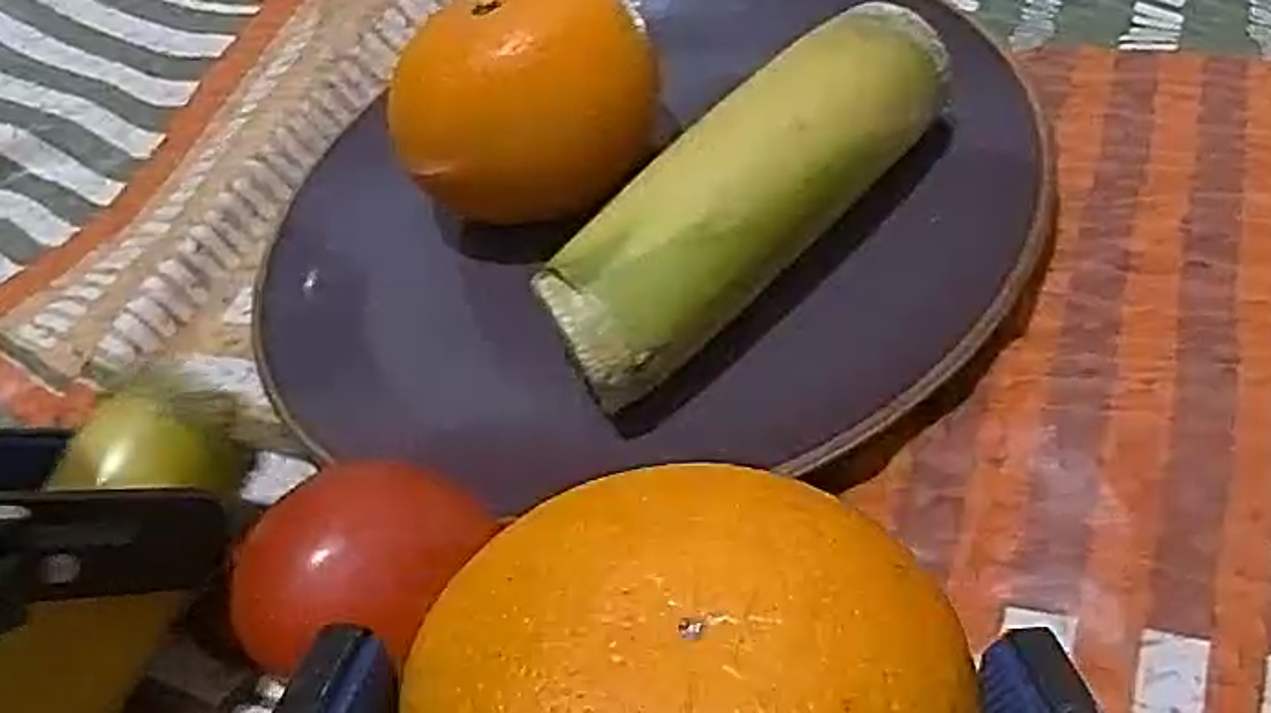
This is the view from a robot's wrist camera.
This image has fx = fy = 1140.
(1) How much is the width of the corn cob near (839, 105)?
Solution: roughly 36 millimetres
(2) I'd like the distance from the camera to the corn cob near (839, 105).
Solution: roughly 238 millimetres
